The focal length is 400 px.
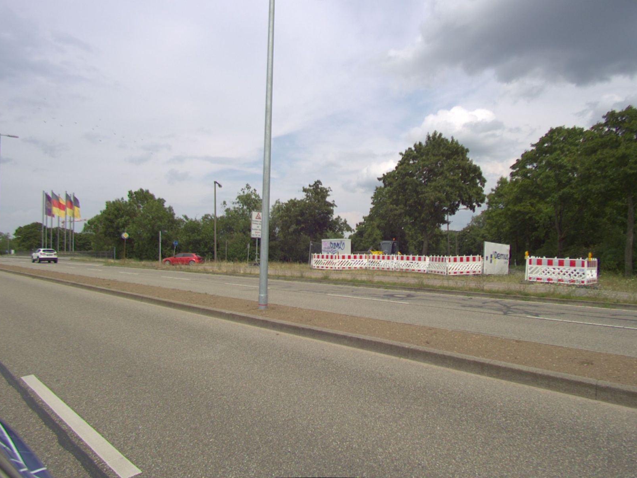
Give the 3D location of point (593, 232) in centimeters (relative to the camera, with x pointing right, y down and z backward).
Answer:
(2479, -59, -3564)

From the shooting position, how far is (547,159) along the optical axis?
1438 inches

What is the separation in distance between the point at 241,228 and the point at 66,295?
4046 cm

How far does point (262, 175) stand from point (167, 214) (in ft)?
189

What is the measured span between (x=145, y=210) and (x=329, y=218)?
26.7 metres

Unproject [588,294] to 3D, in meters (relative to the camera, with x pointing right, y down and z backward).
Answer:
(8.34, 1.67, -12.23)

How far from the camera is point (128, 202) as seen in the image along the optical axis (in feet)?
195

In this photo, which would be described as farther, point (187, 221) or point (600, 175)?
point (187, 221)

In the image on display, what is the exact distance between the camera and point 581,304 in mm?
11396

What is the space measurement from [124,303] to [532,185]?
38983mm

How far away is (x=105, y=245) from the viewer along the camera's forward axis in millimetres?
61489

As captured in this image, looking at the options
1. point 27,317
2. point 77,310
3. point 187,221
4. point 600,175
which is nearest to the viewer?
point 27,317

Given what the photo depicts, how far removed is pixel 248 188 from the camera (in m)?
69.4

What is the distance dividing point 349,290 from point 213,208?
25098mm

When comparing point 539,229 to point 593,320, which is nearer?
point 593,320

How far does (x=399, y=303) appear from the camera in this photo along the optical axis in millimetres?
10814

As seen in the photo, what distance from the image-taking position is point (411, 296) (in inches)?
526

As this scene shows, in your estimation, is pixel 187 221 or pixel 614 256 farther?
pixel 187 221

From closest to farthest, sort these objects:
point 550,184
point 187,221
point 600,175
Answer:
point 600,175 → point 550,184 → point 187,221

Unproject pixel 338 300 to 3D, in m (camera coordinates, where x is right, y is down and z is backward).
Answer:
(0.59, 1.74, -11.63)

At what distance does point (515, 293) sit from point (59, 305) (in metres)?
13.5

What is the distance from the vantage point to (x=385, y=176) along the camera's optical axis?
4500 centimetres

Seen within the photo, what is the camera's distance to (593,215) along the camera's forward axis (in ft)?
119
